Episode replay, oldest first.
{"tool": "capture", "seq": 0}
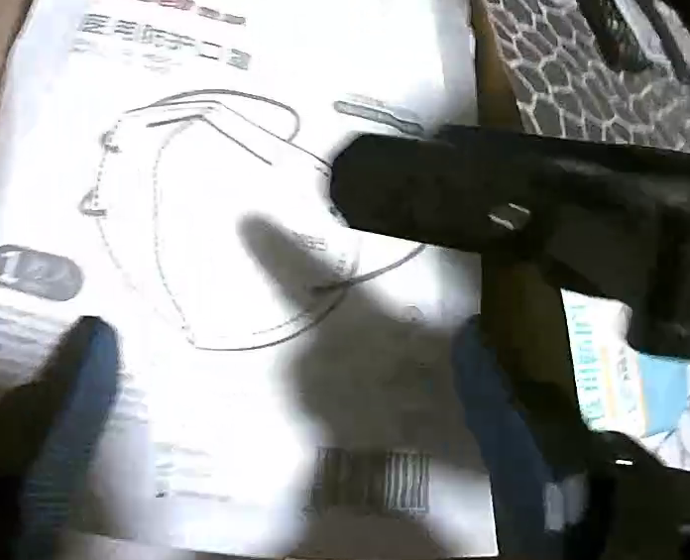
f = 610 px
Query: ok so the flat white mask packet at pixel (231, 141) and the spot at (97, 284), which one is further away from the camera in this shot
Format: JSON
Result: {"answer": "flat white mask packet at pixel (231, 141)"}
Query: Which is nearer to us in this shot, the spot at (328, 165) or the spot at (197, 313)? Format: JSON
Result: {"answer": "spot at (197, 313)"}
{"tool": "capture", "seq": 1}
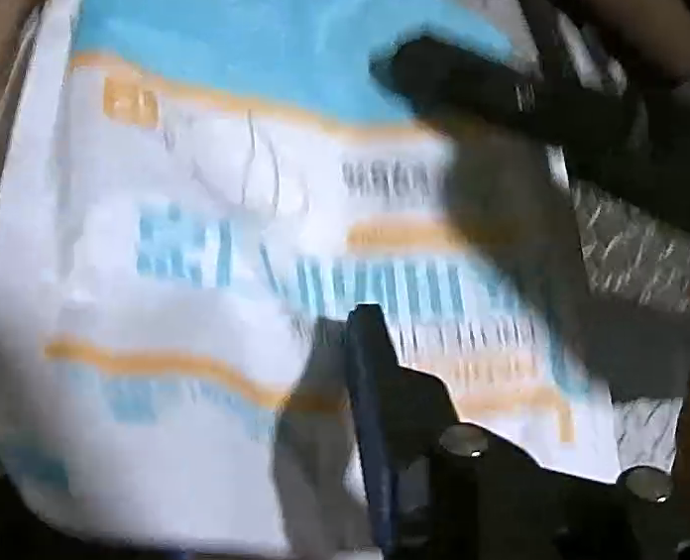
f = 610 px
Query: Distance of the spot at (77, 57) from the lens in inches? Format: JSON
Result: {"answer_in": 4.8}
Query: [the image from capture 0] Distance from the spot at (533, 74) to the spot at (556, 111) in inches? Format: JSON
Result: {"answer_in": 1.2}
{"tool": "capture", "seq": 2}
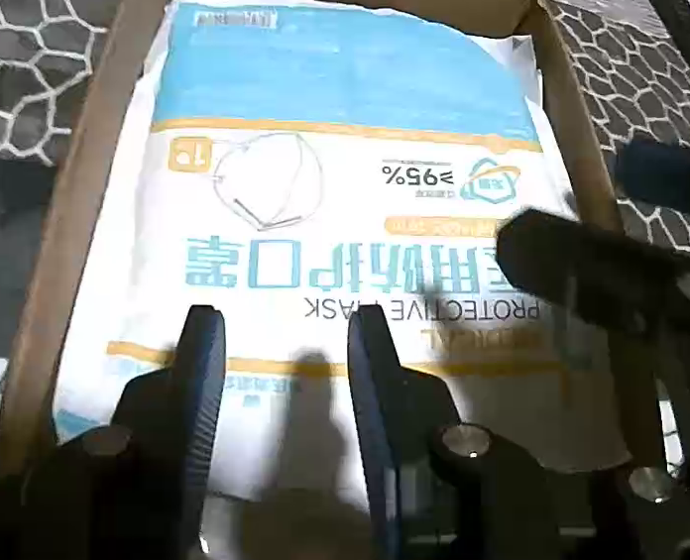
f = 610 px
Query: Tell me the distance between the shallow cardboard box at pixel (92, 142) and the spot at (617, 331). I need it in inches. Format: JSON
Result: {"answer_in": 5.0}
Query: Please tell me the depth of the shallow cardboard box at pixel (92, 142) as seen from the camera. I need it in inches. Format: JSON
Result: {"answer_in": 5.5}
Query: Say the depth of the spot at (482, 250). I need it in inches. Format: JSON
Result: {"answer_in": 6.5}
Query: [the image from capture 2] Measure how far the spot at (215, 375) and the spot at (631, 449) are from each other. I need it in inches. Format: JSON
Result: {"answer_in": 4.5}
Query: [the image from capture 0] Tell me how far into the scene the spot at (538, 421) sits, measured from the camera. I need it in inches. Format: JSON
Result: {"answer_in": 3.5}
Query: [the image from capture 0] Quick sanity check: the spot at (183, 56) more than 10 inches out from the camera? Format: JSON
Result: {"answer": false}
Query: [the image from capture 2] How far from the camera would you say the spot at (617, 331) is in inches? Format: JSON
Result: {"answer_in": 4.1}
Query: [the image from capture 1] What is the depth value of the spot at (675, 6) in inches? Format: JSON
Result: {"answer_in": 48.4}
